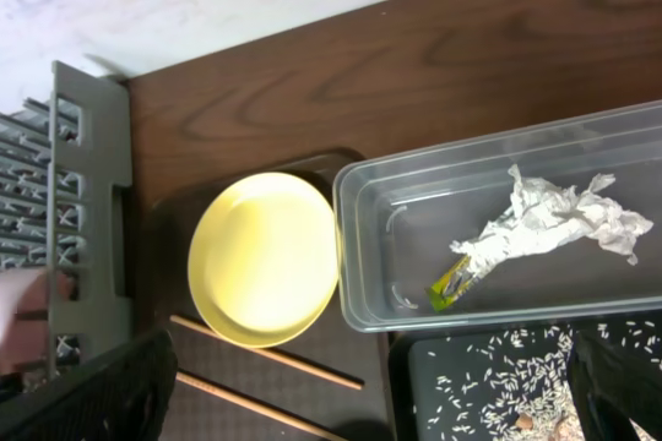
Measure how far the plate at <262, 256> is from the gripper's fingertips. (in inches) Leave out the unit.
14.4
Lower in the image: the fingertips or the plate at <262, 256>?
the fingertips
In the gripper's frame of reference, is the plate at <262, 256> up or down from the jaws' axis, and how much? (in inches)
down by 5.9
